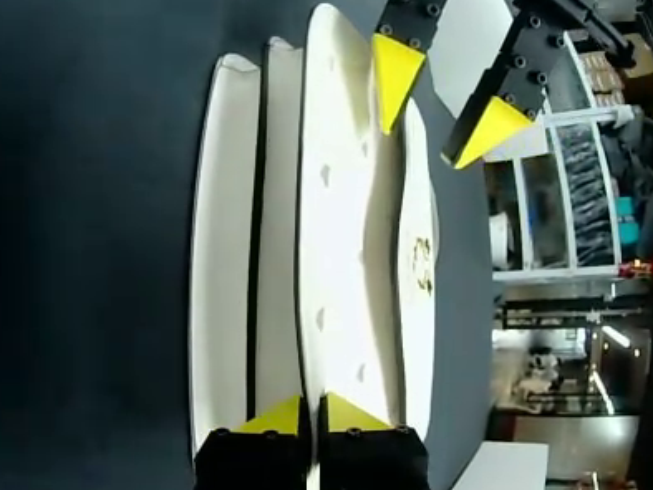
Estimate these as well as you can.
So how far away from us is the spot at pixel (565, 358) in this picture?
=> 2.83 m
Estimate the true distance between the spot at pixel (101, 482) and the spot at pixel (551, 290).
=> 2.79 m
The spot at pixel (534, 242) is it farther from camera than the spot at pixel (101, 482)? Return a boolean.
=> true
